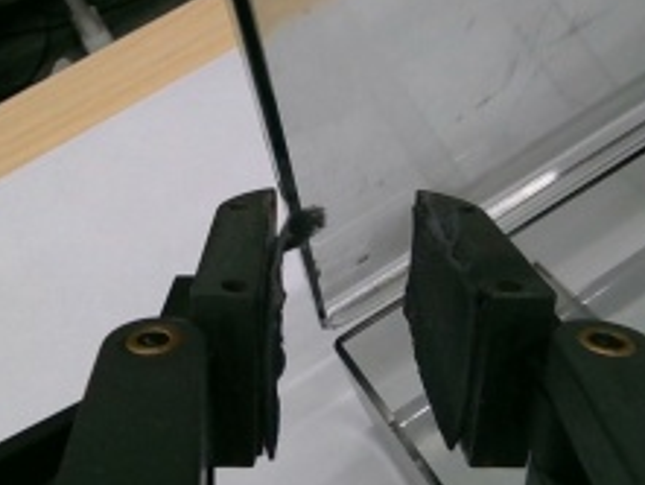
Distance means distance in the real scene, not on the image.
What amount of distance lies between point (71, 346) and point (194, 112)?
0.12 metres

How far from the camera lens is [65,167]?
0.29 meters

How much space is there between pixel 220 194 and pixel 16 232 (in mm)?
93

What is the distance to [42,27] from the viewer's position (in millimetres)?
1695

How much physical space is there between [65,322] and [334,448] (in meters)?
0.12

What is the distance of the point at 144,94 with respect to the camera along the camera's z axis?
347 millimetres

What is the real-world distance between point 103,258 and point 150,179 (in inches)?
1.67

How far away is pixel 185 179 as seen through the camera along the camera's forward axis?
26.7 cm

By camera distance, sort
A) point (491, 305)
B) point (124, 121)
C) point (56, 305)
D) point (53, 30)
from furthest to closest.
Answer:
point (53, 30) → point (124, 121) → point (56, 305) → point (491, 305)

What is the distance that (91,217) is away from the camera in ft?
0.87

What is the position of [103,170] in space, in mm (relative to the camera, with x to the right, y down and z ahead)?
(-99, -32, 282)

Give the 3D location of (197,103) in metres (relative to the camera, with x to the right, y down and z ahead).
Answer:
(-0.059, -0.066, 0.296)

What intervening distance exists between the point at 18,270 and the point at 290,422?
13.7 cm

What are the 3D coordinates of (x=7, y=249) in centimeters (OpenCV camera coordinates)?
(-13.4, 0.3, 26.4)

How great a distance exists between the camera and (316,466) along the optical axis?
18.3 centimetres

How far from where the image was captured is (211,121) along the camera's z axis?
28.6cm

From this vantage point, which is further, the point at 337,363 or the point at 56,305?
the point at 56,305

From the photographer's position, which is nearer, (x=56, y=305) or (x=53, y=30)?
(x=56, y=305)

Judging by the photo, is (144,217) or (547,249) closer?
(547,249)

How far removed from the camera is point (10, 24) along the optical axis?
68.92 inches

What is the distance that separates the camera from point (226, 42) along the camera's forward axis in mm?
359

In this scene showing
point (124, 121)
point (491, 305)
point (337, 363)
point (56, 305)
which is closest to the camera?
point (491, 305)

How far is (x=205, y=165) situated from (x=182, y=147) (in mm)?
19
